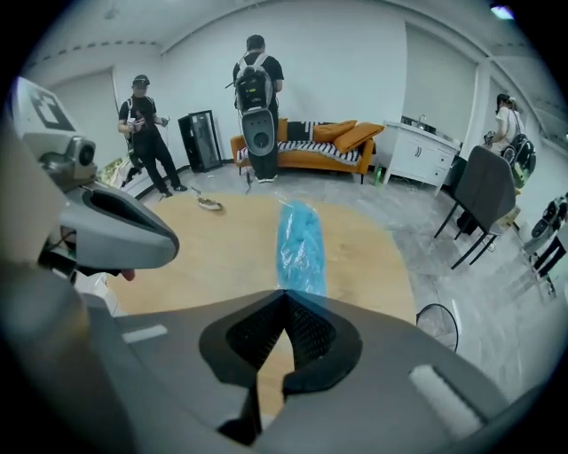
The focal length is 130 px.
The wrapper located at (300, 240) sits 0.13 metres from the camera.
A straight line from the orange sofa located at (311, 146) to the wrapper located at (300, 240) would be 1.60 metres long.
The camera sees point (299, 206) at a depth of 0.15 metres.
Taking depth into account, point (305, 184) and point (346, 193) are 0.46 metres apart.
Looking through the camera, the orange sofa located at (311, 146) is about 1.41 metres away.
The camera's distance to point (334, 256) comes out to 0.28 metres.
